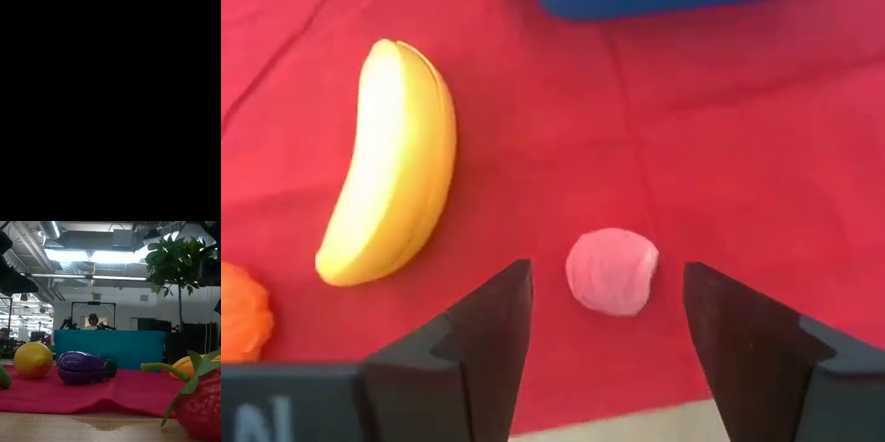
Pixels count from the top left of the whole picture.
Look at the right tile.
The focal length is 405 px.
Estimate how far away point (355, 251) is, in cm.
13.4
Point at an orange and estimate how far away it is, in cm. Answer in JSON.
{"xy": [222, 310], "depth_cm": 13.7}
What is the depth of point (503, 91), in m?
0.164
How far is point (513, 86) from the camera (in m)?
0.164
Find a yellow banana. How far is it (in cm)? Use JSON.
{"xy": [393, 158], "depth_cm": 13.3}
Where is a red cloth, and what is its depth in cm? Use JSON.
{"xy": [826, 144], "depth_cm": 15.3}
